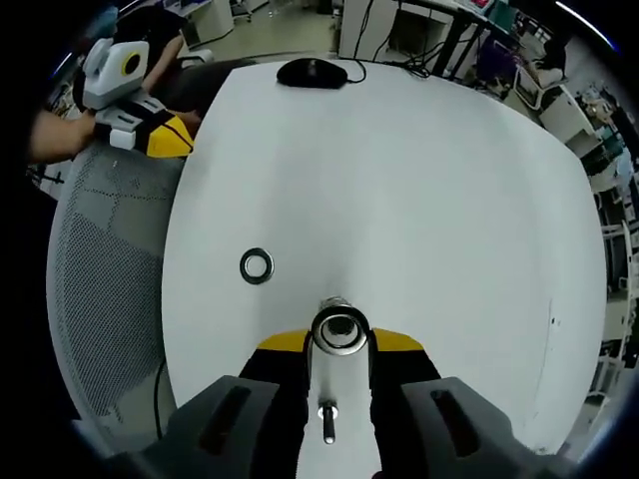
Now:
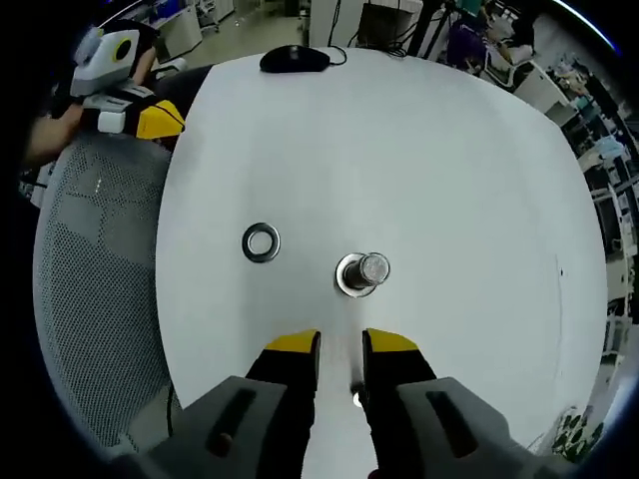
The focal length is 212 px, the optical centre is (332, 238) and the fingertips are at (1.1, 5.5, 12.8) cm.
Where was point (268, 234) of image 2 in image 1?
[264, 259]
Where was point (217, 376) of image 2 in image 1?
[213, 369]
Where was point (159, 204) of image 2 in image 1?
[170, 209]
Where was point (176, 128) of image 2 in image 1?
[184, 149]
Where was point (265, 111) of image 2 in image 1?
[276, 130]
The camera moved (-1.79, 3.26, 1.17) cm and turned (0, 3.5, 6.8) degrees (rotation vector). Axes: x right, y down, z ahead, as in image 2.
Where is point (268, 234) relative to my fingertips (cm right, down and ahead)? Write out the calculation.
Same point in image 1: (264, 259)
Lens distortion: small
With the camera's turn undone = (264, 259) rotated by (0, -3.5, -6.8) degrees = (253, 268)
Parallax in y = 268 - 234 = 34 px
Pixels from centre = 268 - 238 = 30 px
Depth = (focal length * move down - pixels from centre * move ahead) / parallax = (212 * 3.26 - 30 * 1.17) / 34 = (691.12 - 35.1) / 34 = 656.02 / 34 = 19.3 cm
Right of the camera ~ -6.0 cm
Down from the camera ~ -0.4 cm
From the fingertips = (right, down, depth) - fingertips = (-6.0, -0.4, 19.3) - (1.1, 5.5, 12.8) = (-7.1, -5.9, 6.5) cm
Between the fingers? no
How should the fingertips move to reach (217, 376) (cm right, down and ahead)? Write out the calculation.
Same point in image 1: (213, 369)
Lens distortion: too large to triangulate
Depth ~ 14.9 cm
Right of the camera ~ -11.2 cm
Down from the camera ~ 13.4 cm
From the fingertips = (right, down, depth) - fingertips = (-11.2, 13.4, 14.9) - (1.1, 5.5, 12.8) = (-12.3, 7.9, 2.1) cm
Between the fingers? no
